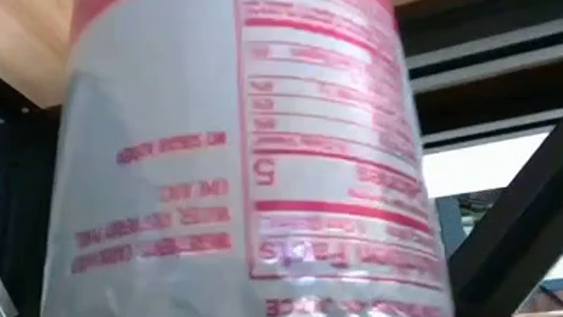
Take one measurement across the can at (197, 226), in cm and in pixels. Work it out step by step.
True size ≈ 6.5 cm
Edges: (51, 226), (435, 226)
Apparent size = 435 - 51 = 384 px
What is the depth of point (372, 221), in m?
0.067
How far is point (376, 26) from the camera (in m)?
0.080
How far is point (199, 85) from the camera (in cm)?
6.7
